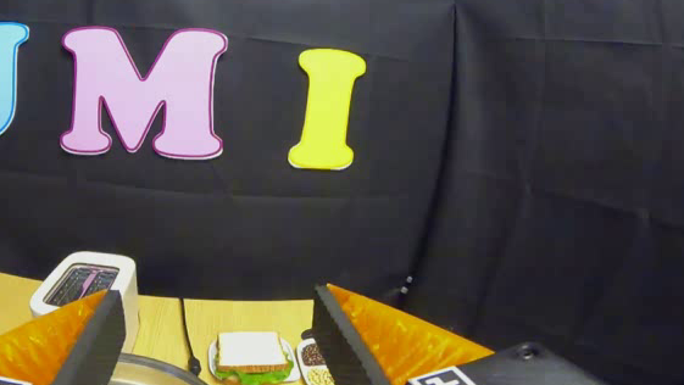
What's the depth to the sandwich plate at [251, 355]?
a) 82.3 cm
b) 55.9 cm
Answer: b
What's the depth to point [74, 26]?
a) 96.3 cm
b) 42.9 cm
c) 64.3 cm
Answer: c
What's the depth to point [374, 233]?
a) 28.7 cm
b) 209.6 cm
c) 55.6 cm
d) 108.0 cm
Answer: d
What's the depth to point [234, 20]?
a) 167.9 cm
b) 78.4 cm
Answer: b
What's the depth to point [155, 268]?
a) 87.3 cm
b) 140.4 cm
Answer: a
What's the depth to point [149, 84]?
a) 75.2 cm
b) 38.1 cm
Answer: a
